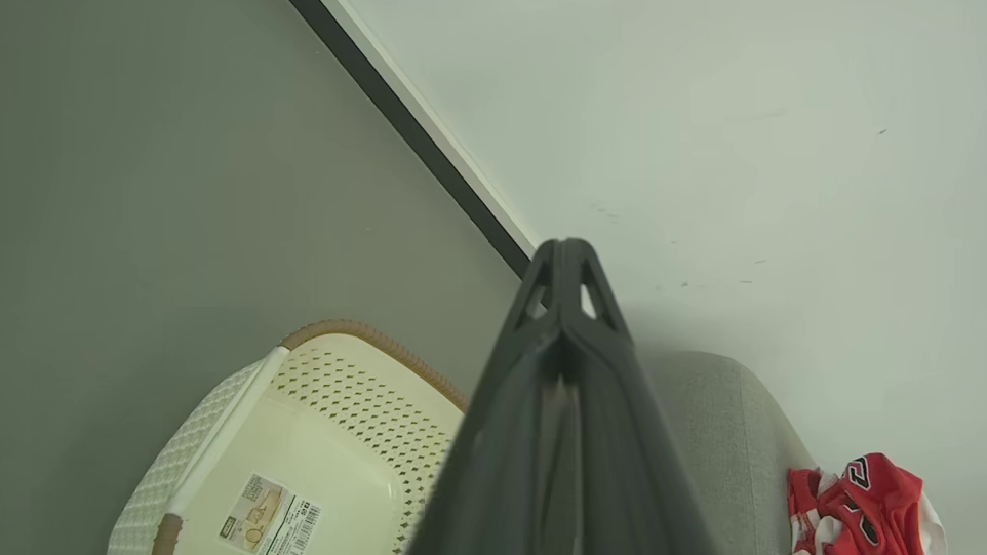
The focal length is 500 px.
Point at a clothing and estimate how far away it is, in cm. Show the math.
Location: (868, 530)
Opposite edges: (791, 519), (938, 519)
Size in the image = 938 - 791 = 147 px
Actual size: about 16.1 cm
Depth = focal length * actual size / size in the image = 500 * 16.1 / 147 = 54.8 cm
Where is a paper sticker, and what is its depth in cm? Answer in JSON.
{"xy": [271, 522], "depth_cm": 44.5}
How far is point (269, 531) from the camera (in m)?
0.442
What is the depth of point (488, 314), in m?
0.769
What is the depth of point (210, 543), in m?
0.401
